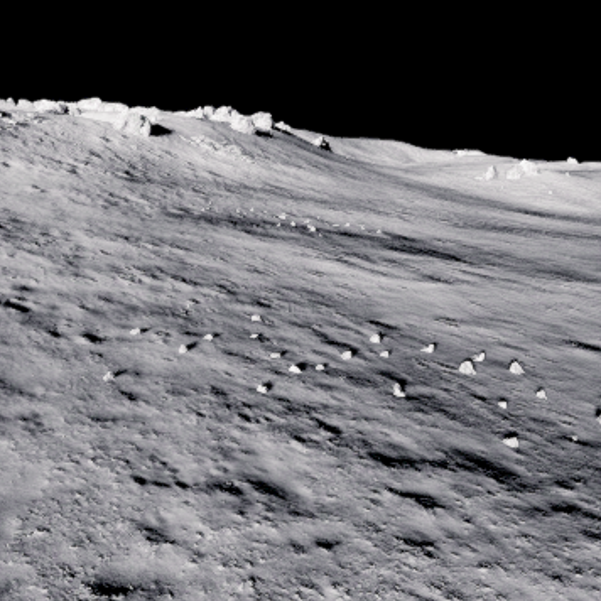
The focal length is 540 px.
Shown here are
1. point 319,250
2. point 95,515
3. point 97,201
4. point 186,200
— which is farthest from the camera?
point 186,200

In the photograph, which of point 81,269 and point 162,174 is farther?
point 162,174

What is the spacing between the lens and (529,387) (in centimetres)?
1343

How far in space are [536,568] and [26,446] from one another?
788 centimetres

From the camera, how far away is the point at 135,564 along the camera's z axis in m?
6.21

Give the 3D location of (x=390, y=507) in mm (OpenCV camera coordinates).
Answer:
(1375, 3172, 7945)

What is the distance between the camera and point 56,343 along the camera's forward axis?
12.6 metres

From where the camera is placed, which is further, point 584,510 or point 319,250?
point 319,250

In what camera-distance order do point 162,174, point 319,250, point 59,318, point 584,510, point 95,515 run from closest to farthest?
point 95,515 → point 584,510 → point 59,318 → point 319,250 → point 162,174

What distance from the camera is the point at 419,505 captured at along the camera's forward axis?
26.5 feet

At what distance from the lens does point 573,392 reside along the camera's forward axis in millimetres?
13443

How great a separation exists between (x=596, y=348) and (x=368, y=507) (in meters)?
12.7

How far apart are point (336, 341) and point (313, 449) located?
19.6ft

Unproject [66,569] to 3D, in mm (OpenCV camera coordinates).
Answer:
(-2804, 3228, 6000)

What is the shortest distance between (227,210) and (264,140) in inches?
1638

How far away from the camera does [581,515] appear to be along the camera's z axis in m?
8.31

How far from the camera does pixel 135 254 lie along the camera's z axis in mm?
22201

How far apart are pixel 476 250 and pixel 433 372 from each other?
22.3 m

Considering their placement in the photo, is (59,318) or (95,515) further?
(59,318)

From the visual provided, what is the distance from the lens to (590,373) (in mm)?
14920

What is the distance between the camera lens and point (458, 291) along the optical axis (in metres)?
23.0

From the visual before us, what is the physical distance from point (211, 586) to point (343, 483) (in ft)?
9.85

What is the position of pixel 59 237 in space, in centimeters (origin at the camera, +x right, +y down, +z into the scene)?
(-1038, -261, 2342)
